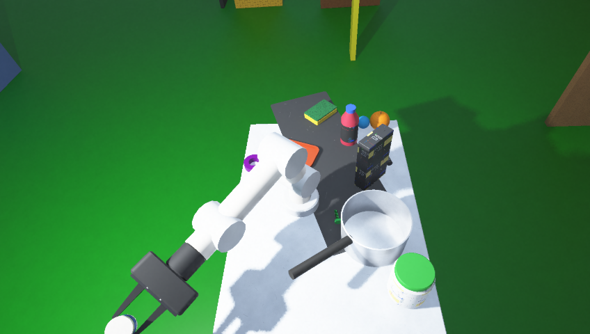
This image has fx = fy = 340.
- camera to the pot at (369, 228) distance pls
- 90.5 cm
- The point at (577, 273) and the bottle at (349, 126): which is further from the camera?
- the point at (577, 273)
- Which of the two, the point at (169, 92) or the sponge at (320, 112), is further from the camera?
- the point at (169, 92)
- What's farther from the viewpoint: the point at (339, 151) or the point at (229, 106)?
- the point at (229, 106)
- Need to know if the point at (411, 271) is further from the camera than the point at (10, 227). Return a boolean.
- false
